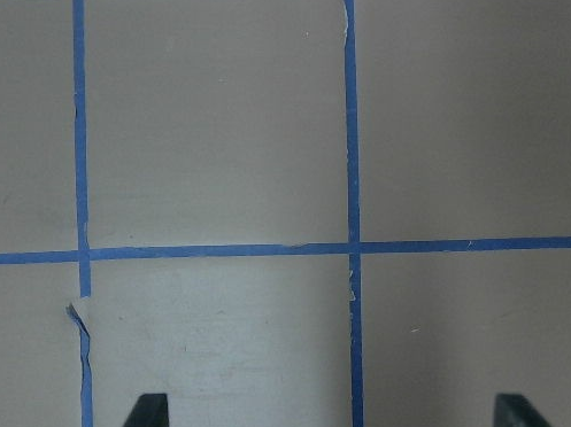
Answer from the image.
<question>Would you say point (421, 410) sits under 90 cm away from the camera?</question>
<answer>Yes.</answer>
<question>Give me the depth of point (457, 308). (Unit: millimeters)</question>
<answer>That's 469 mm.</answer>
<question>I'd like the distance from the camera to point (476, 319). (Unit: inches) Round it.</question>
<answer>Roughly 18 in from the viewpoint.</answer>
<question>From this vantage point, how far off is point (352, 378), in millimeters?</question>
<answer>The depth is 472 mm.</answer>
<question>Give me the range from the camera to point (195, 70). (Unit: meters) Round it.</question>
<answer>0.47 m, roughly.</answer>
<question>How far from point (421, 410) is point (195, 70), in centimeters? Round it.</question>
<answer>Roughly 36 cm.</answer>
